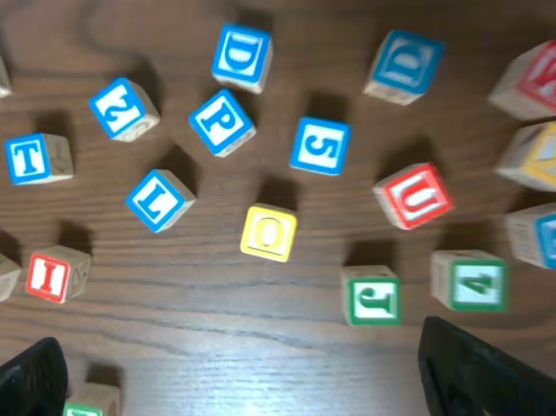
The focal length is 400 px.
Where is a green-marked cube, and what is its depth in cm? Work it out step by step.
Location: (370, 281)
Opposite edges: (369, 267), (372, 325)
Size in the image = √((372 - 369)² + (325 - 267)²) = 58 px
Physical size ≈ 3.6 cm
Depth = focal length × physical size / size in the image = 400 × 3.6 / 58 = 24.8 cm
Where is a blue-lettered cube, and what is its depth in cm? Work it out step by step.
Location: (224, 127)
Opposite edges: (206, 102), (238, 147)
Size in the image = √((238 - 206)² + (147 - 102)²) = 55 px
Physical size ≈ 3.3 cm
Depth = focal length × physical size / size in the image = 400 × 3.3 / 55 = 24.0 cm
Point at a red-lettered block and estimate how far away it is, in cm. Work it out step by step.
Location: (413, 198)
Opposite edges: (400, 172), (425, 222)
Size in the image = √((425 - 400)² + (222 - 172)²) = 56 px
Physical size ≈ 3.3 cm
Depth = focal length × physical size / size in the image = 400 × 3.3 / 56 = 23.6 cm
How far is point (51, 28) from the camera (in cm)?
28.6
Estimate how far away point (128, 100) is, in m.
0.25
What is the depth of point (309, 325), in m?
0.28
